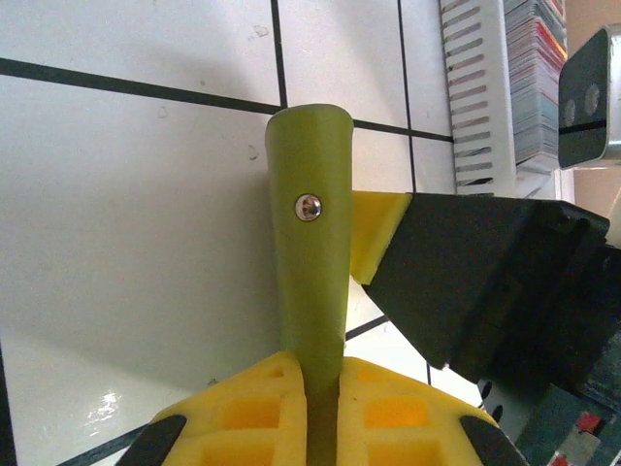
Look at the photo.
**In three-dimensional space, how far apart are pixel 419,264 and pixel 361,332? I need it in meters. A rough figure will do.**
Roughly 0.08 meters in a straight line.

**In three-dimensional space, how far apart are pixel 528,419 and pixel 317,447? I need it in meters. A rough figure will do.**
Roughly 0.05 meters in a straight line.

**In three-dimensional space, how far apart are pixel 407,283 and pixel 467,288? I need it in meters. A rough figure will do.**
Roughly 0.02 meters in a straight line.

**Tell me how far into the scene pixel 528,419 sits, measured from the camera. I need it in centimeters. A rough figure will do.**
It's 10 centimeters away.

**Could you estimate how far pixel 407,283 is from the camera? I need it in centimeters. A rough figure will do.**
12 centimeters.

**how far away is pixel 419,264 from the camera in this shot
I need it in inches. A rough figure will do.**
Estimated at 5 inches.

